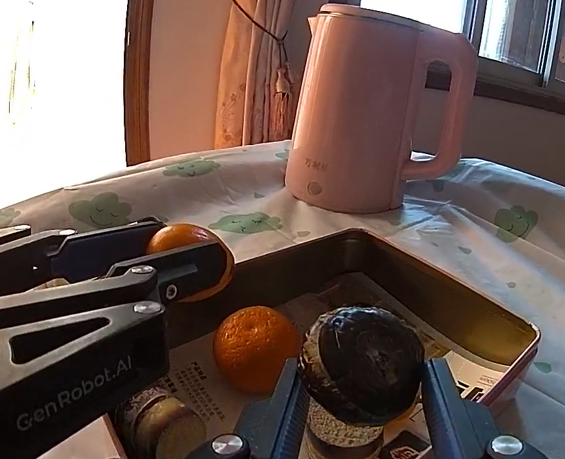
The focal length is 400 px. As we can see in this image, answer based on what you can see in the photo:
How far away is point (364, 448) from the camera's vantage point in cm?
13.7

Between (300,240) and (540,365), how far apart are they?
0.733ft

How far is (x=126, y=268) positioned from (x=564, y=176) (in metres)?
2.079

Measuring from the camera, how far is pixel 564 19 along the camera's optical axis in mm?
1291

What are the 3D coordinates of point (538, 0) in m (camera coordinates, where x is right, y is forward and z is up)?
(1.071, 1.288, 1.087)

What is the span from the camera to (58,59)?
86.3 cm

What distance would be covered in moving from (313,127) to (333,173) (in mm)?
52

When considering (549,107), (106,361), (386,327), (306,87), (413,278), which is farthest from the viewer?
(549,107)

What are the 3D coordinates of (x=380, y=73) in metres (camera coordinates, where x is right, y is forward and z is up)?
(0.090, 0.357, 0.154)

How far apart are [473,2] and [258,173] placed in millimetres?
1274

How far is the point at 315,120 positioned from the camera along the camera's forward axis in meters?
0.401

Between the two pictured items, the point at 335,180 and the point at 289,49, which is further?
the point at 289,49

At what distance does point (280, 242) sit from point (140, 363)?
26.5 centimetres

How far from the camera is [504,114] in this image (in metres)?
1.337

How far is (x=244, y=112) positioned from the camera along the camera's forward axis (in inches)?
37.74

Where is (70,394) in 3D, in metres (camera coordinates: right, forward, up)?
(-0.045, 0.068, -0.032)

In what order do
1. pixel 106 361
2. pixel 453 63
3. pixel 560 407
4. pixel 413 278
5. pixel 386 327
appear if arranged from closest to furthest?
pixel 106 361
pixel 386 327
pixel 560 407
pixel 413 278
pixel 453 63

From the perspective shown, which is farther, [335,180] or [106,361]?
[335,180]

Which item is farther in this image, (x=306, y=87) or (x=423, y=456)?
(x=306, y=87)

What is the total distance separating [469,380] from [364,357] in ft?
0.439

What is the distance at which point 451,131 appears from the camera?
36.5cm

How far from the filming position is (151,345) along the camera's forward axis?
9.1 centimetres

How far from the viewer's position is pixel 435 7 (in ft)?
3.912
